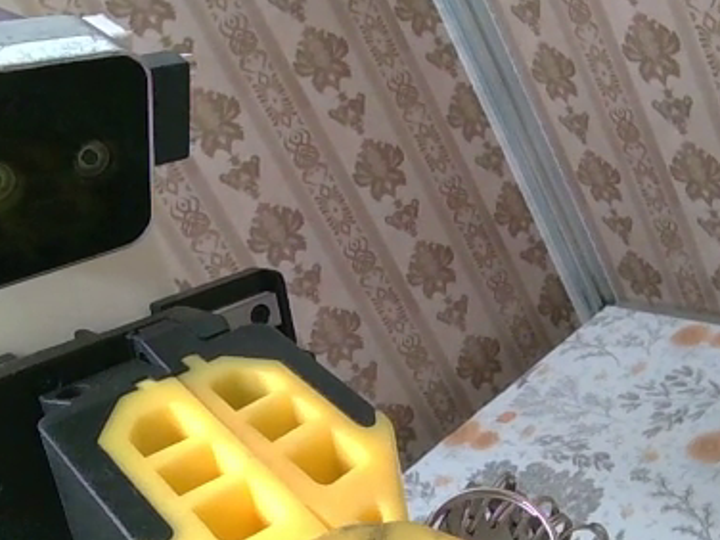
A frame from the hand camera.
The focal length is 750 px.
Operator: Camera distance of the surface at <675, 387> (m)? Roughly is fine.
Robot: approx. 0.72 metres
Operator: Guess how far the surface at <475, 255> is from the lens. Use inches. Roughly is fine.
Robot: approx. 36 inches
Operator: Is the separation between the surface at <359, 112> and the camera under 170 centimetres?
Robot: yes
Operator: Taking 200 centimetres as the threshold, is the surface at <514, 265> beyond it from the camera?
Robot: no
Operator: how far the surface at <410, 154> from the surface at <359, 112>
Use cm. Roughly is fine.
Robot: approx. 8 centimetres
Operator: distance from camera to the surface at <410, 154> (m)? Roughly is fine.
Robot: approx. 0.87 metres
